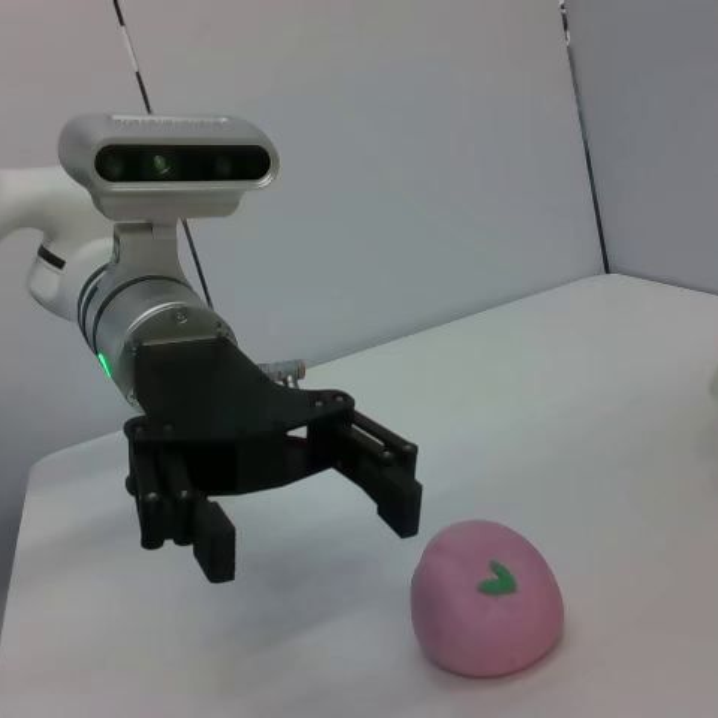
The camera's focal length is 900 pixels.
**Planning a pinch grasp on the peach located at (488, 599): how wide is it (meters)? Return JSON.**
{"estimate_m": 0.063}

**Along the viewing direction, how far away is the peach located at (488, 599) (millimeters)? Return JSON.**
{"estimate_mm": 378}

